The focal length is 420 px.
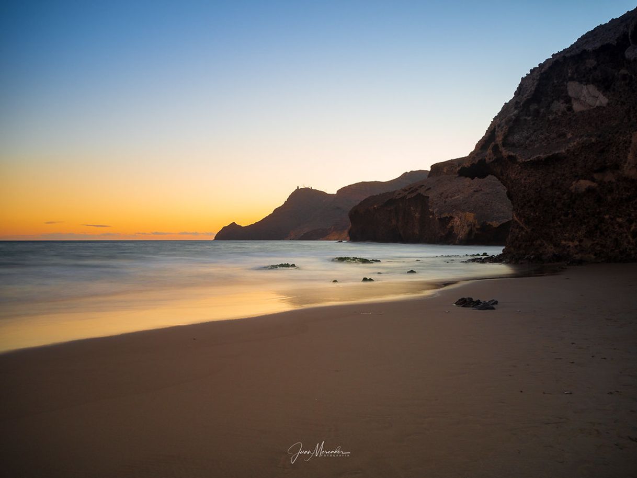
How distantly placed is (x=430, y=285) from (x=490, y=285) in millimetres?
1638

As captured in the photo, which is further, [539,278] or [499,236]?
[499,236]

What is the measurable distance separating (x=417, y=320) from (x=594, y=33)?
13.1 metres

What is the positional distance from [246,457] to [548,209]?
13613 millimetres

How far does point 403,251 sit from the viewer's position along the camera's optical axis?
126 ft

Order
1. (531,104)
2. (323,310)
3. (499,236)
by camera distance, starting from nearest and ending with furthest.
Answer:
(323,310) < (531,104) < (499,236)

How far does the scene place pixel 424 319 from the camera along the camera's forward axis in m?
5.38

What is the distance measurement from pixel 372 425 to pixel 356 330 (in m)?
2.44

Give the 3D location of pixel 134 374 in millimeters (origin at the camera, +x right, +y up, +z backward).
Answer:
(-1492, -1102, -3416)

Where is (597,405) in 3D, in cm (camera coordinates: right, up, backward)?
(167, -100, -253)

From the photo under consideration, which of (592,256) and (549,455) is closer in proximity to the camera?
(549,455)

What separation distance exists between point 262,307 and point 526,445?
18.6 ft

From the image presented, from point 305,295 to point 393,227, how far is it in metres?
61.6

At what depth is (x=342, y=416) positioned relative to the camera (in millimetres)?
2527

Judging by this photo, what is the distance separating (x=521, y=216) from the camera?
14.5 meters

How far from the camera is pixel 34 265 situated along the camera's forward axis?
20.5 meters

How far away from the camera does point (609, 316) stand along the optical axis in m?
5.07

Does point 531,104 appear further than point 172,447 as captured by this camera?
Yes

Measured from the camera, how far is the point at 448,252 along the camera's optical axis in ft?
108

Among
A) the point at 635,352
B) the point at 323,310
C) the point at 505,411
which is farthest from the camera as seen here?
the point at 323,310

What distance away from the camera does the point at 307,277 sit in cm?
1413

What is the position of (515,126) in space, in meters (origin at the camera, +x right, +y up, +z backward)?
(6.85, 3.91, -14.60)

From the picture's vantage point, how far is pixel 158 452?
2197mm
